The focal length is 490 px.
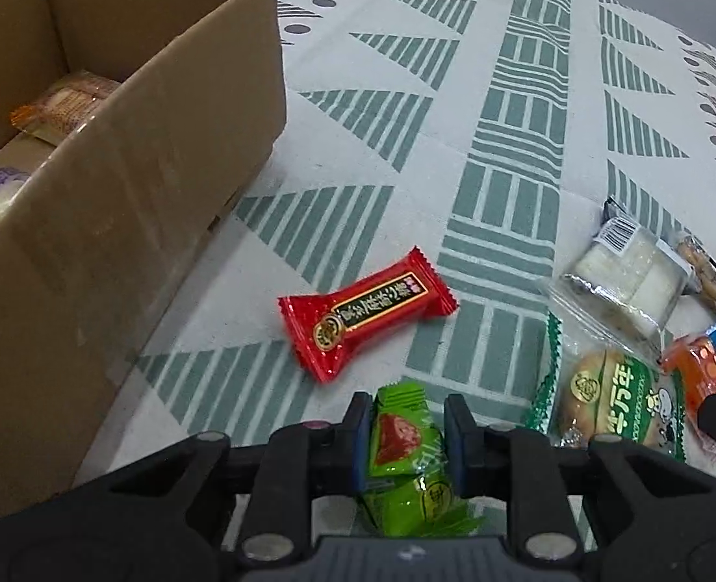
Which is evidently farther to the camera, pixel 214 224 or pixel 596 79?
pixel 596 79

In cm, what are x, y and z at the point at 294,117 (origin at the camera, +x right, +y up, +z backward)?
(-3.5, 9.1, -24.4)

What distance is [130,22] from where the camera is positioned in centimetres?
17.9

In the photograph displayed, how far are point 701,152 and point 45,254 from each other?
38.2 cm

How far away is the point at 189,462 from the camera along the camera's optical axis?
0.088m

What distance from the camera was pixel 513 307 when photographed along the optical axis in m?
0.202

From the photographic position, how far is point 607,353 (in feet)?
0.565

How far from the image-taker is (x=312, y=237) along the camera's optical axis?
0.684 feet

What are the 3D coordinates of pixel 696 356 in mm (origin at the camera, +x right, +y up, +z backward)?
(151, -30, -178)

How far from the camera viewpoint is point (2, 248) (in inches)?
3.38

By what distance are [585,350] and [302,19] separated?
279 millimetres

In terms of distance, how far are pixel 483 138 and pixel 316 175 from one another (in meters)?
0.099

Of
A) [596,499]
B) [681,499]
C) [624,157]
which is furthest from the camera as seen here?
[624,157]

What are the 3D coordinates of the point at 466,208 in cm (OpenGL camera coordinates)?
(5.2, 4.0, -22.8)

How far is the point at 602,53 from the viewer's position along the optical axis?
32.4cm

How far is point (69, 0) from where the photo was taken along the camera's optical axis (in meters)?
0.179

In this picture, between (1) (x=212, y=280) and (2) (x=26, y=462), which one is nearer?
(2) (x=26, y=462)

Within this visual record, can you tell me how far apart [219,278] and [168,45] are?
10.1cm

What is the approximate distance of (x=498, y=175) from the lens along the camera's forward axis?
24.2 centimetres

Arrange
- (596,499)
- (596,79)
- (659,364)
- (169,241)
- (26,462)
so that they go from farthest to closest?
(596,79), (659,364), (169,241), (26,462), (596,499)

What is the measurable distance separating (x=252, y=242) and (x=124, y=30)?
0.122 meters

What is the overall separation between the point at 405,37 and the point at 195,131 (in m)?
0.219
